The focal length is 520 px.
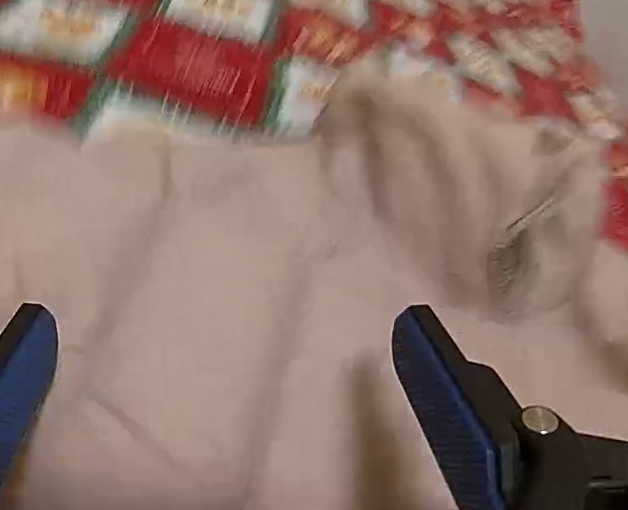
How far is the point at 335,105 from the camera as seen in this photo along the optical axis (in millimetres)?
288

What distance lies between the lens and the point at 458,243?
0.242m

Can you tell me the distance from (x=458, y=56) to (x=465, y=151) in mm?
295

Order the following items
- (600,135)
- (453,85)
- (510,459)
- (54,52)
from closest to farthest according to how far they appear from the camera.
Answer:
(510,459)
(54,52)
(453,85)
(600,135)

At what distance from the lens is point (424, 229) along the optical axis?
248mm

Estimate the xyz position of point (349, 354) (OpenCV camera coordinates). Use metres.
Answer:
(0.013, 0.035, 0.182)

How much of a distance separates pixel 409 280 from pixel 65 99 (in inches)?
7.43

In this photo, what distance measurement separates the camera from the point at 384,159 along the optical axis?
10.30 inches

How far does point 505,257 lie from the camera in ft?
0.793

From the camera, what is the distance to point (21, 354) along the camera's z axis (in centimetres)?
8.9

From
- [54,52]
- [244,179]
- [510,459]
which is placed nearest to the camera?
[510,459]

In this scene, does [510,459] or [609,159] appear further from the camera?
[609,159]

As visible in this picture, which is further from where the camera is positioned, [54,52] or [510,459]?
[54,52]

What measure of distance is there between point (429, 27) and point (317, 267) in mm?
403

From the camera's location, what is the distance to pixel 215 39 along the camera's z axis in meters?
0.320

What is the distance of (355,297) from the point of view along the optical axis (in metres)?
0.206

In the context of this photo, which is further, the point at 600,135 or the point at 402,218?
the point at 600,135

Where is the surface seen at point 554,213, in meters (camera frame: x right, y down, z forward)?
(0.132, -0.018, 0.266)

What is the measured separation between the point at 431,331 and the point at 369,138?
177mm

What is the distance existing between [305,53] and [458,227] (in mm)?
188

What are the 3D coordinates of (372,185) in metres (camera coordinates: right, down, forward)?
(0.029, -0.034, 0.260)

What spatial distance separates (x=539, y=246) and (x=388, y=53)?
23.1cm

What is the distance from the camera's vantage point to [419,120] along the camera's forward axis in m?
0.253
